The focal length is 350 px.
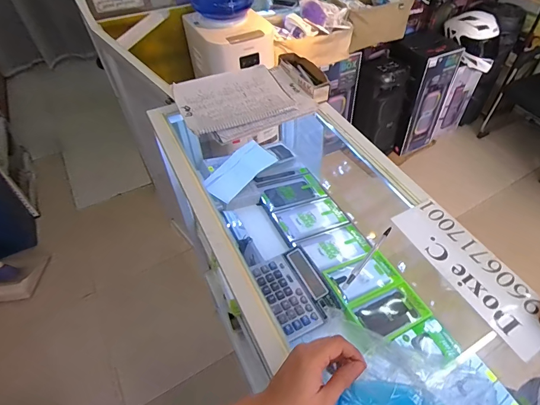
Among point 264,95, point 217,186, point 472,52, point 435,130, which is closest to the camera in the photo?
point 264,95

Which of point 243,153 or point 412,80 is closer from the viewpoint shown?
point 243,153

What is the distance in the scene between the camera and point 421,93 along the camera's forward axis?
1.928 metres

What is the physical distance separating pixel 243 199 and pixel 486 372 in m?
0.665

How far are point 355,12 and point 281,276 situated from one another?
4.828ft

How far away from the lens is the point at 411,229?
585 mm

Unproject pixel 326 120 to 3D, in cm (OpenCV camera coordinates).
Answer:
(13.9, -19.7, 81.7)

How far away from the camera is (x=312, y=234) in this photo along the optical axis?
2.964 feet

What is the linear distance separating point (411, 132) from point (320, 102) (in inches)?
60.30

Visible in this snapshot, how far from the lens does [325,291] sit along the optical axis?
75.2 cm

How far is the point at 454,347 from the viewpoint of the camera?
699 millimetres

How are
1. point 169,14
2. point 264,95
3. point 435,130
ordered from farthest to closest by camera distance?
point 435,130 → point 169,14 → point 264,95

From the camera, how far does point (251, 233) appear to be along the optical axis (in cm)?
93.1

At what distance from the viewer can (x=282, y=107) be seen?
0.787m

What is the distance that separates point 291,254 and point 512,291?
45.0cm

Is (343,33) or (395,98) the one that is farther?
(395,98)

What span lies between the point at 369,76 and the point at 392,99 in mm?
202

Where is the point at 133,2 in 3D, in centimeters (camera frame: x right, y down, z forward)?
(-57.5, -85.0, 150.4)

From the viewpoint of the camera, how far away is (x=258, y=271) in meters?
0.789

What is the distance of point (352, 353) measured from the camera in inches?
16.02

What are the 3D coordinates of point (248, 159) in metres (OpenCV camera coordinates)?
(-0.058, -0.121, 0.980)

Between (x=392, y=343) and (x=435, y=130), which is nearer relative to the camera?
(x=392, y=343)

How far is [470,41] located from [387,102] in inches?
22.20
